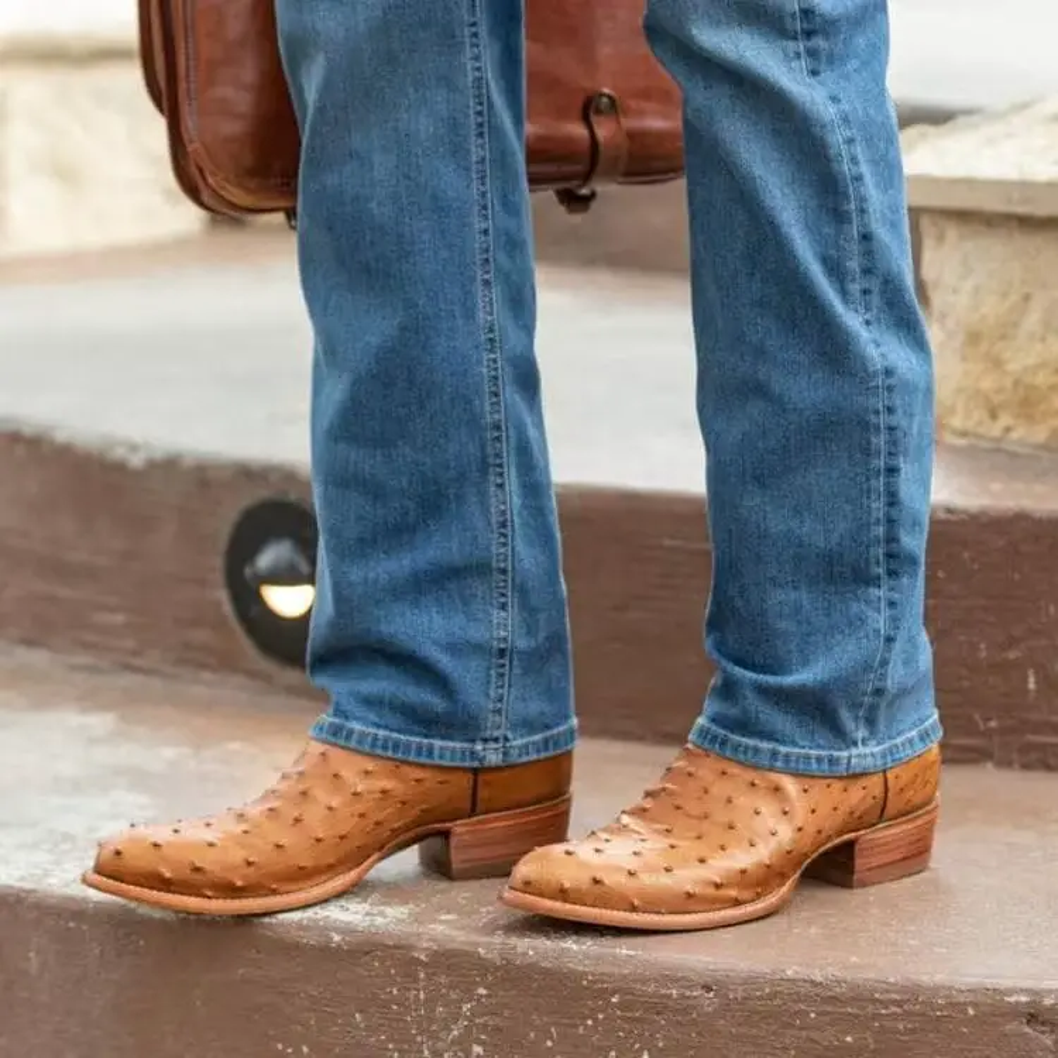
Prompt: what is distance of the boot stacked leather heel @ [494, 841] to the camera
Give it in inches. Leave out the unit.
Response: 79.4

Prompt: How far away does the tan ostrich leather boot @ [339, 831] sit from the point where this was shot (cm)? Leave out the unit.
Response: 196.0

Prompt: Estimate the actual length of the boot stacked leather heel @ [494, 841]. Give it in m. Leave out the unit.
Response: 0.093

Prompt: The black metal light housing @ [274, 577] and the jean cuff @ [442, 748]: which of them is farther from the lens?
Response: black metal light housing

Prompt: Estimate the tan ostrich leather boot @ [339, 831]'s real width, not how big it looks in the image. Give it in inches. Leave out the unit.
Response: 3.5

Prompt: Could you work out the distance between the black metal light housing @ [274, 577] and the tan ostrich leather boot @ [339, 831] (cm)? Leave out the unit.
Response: 54.5

